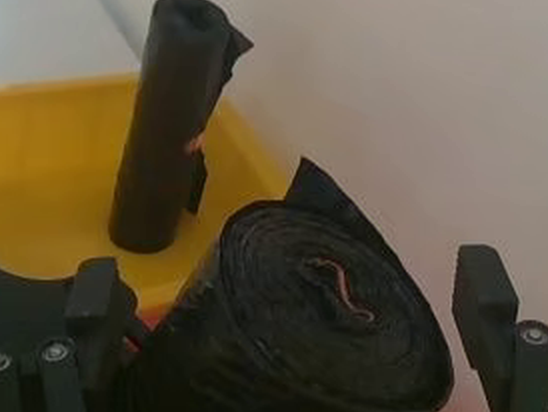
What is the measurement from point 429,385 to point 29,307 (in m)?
0.093

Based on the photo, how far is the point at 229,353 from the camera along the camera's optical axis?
125 millimetres

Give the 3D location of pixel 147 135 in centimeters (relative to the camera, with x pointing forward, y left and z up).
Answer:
(41.9, 6.8, 3.8)

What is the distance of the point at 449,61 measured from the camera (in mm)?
378

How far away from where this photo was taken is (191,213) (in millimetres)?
493

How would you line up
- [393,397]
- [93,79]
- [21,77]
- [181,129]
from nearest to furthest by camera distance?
[393,397], [181,129], [93,79], [21,77]

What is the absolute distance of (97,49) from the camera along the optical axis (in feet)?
2.021

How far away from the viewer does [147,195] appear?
445mm

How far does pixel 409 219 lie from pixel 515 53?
111mm

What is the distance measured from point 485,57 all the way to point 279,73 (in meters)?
0.165

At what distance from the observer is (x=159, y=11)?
0.394m

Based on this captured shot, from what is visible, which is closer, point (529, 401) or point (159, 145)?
point (529, 401)

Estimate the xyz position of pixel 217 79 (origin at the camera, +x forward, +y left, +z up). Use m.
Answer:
(0.402, 0.029, 0.066)

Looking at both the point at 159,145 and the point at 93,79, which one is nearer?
the point at 159,145

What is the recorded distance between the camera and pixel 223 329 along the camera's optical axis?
126 mm

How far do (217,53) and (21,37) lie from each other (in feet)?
0.925

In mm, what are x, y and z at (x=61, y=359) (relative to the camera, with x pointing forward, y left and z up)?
(142, 38, -27)

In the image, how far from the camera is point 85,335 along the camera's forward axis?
150 mm

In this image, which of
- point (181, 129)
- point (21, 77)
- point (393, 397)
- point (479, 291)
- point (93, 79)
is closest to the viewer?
point (393, 397)

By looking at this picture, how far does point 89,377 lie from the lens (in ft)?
0.468

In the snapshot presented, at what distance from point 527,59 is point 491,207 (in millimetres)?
73

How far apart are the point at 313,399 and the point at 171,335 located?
0.031 m
